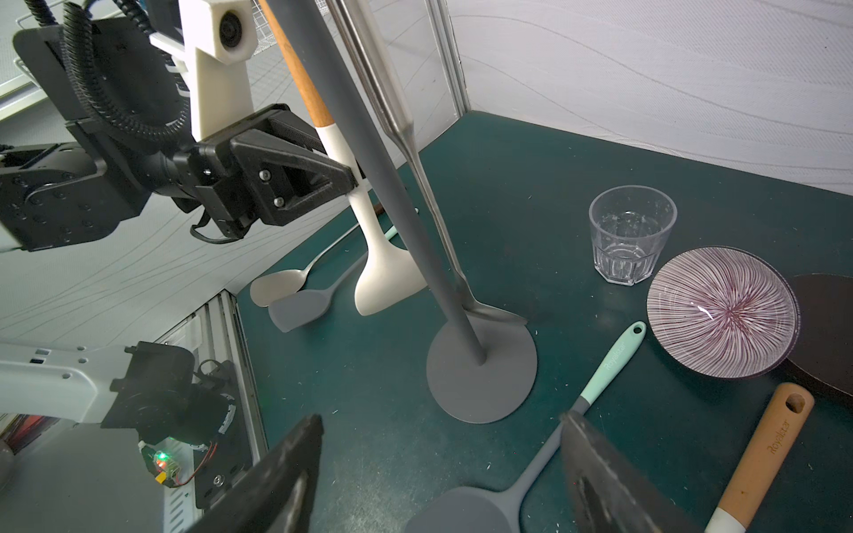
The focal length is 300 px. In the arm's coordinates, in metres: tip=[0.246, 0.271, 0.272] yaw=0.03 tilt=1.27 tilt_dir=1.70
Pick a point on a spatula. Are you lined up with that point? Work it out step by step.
Spatula: pixel (469, 509)
Spot straight below the gripper: (523, 532)
Error right in the image ≈ -0.049 m
Error up in the image ≈ 0.016 m
Image right, in the arm's axes = (cos(yaw), sin(yaw)) = (cos(0.03), sin(0.03)) = (1.000, 0.030)
Image up, in the arm's axes = (-sin(yaw), cos(yaw)) = (-0.030, 1.000)
Move = error right × image right + error up × image up = -0.049 × (1.000, 0.030) + 0.016 × (-0.030, 1.000) = (-0.049, 0.015) m
Goal = tip + move = (0.246, 0.271) + (-0.049, 0.015) = (0.197, 0.286) m
Length of the move = √((-0.049)² + 0.015²) = 0.051 m
Lined up (within 0.02 m)? 0.051 ≥ 0.02, so no
